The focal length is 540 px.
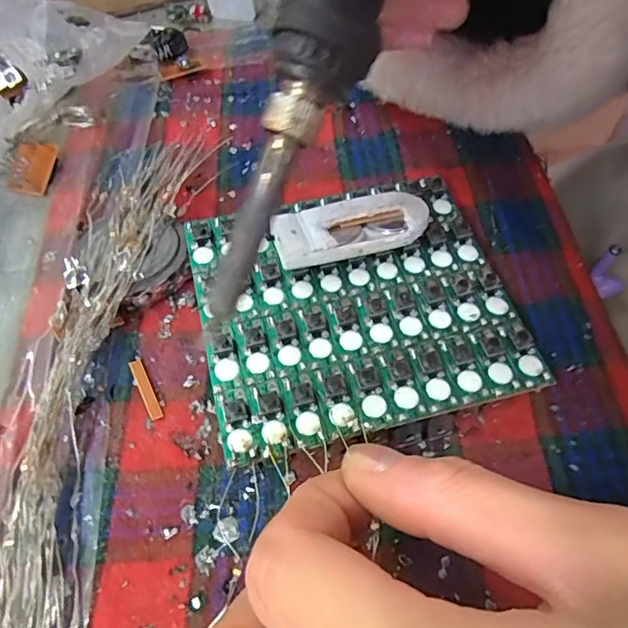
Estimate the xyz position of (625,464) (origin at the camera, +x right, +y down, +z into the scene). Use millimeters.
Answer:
(89, 43, 153)

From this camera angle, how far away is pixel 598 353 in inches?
6.79

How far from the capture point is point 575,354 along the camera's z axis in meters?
0.173

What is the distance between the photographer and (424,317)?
0.544 feet

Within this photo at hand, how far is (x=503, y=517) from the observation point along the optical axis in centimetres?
9.7

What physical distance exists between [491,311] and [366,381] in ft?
0.155

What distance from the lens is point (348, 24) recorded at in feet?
0.361

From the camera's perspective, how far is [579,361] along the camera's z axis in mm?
171

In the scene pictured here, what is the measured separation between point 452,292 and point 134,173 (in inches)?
5.32

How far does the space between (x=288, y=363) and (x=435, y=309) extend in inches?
1.92

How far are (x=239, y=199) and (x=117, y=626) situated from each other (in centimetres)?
14.9

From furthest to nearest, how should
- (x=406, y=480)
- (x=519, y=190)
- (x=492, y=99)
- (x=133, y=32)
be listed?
(x=133, y=32)
(x=519, y=190)
(x=492, y=99)
(x=406, y=480)

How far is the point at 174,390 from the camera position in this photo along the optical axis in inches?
6.71

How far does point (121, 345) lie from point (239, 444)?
6.0 cm

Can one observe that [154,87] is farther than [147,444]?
Yes

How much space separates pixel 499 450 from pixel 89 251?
149 millimetres

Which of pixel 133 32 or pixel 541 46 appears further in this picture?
pixel 133 32

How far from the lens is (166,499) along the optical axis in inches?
5.98

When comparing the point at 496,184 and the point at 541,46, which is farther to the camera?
the point at 496,184

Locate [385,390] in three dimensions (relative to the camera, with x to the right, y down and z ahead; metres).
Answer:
(0.020, 0.022, 0.153)

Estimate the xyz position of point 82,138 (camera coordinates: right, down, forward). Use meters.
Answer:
(-0.100, -0.076, 0.231)

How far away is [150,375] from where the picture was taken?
0.567ft

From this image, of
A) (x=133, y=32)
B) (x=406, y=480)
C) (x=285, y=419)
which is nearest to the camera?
(x=406, y=480)
